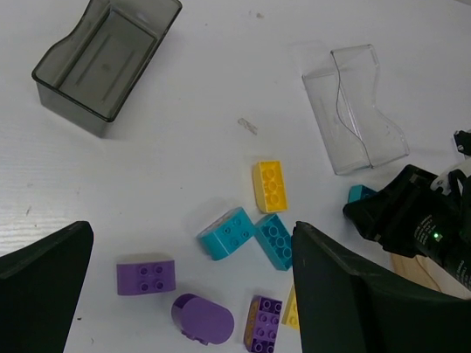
Q: A list of the two items meant to run from left to right was accidentally written right to left. Which item heads that mistaken list, the purple brick near [263, 318] or the purple lego near [145, 277]?
A: The purple brick.
Q: Suppose the picture is mirrored left-to-right. Is the purple brick near [263, 318] then to the left or right of the purple lego near [145, 277]?
A: Left.
